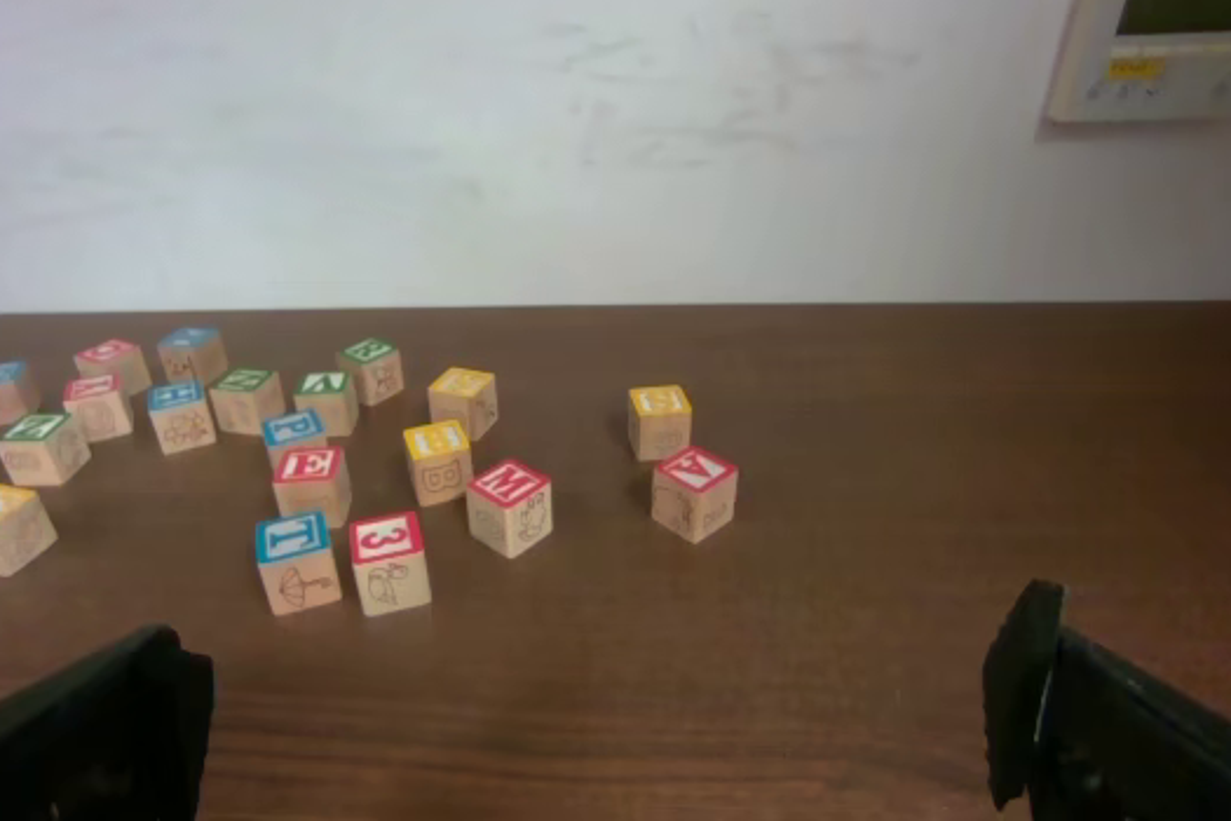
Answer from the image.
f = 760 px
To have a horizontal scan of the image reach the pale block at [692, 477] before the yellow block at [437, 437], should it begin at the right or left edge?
right
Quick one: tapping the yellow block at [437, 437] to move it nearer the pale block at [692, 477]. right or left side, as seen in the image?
left
